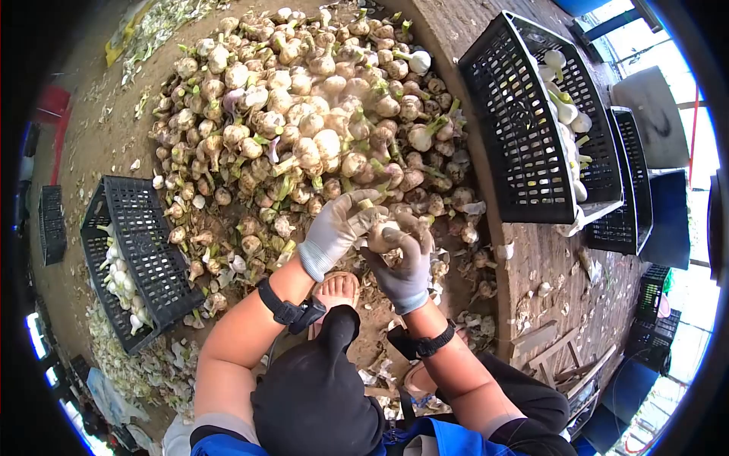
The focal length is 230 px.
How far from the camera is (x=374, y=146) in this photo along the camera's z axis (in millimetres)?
489

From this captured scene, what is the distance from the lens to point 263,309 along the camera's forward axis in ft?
0.930

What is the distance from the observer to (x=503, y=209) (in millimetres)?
482

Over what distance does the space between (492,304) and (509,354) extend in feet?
0.572

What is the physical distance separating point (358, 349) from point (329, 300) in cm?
19.1

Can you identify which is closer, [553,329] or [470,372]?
[470,372]

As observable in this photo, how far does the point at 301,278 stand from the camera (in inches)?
11.77

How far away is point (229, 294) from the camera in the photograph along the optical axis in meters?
0.552

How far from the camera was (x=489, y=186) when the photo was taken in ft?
1.642

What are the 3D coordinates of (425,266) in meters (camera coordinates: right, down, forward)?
(0.078, 0.054, 0.328)

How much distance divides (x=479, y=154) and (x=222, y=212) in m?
0.669

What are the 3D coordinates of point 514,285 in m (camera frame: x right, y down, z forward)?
(0.378, 0.147, 0.519)

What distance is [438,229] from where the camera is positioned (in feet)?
1.954

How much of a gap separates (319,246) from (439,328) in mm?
222

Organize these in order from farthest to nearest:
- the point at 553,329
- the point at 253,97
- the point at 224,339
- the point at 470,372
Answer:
the point at 553,329, the point at 253,97, the point at 470,372, the point at 224,339

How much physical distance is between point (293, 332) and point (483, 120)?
590mm

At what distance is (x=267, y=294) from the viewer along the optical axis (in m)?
0.289

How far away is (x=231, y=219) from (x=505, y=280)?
28.88 inches

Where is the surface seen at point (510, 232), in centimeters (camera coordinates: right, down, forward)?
(34.5, 0.8, 50.4)

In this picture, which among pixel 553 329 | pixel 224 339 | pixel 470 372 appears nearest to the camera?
pixel 224 339

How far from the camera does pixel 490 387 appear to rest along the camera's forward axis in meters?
0.277

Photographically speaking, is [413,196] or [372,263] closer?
[372,263]

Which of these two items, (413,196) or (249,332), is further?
(413,196)
